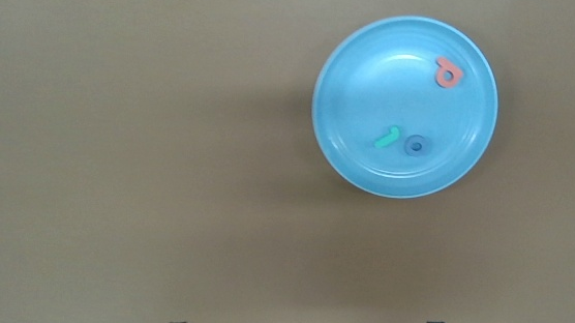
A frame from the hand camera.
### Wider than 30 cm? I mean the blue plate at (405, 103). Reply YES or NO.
NO.

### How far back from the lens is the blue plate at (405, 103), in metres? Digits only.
0.449

